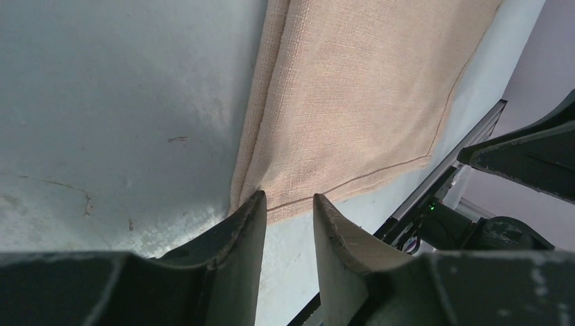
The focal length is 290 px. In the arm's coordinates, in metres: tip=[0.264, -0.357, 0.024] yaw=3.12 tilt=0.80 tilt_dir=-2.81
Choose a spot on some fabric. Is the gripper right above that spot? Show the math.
Fabric: at (362, 60)
Where the gripper would land: (274, 190)
Error right in the picture: about 0.064 m
Error up in the picture: about 0.055 m
Picture right, in the arm's axes = (cos(yaw), sin(yaw)) = (cos(3.12), sin(3.12)) = (-1.000, 0.022)
Picture up, in the arm's axes = (-sin(yaw), cos(yaw)) = (-0.022, -1.000)
Move = error right * picture right + error up * picture up = 0.064 * (-1.000, 0.022) + 0.055 * (-0.022, -1.000) = (-0.065, -0.054) m
Target = tip + move = (0.264, -0.357) + (-0.065, -0.054) = (0.199, -0.411) m
Length of the move = sqrt((-0.065)^2 + (-0.054)^2) = 0.085 m
Lined up (within 0.02 m)? 0.085 >= 0.02, so no
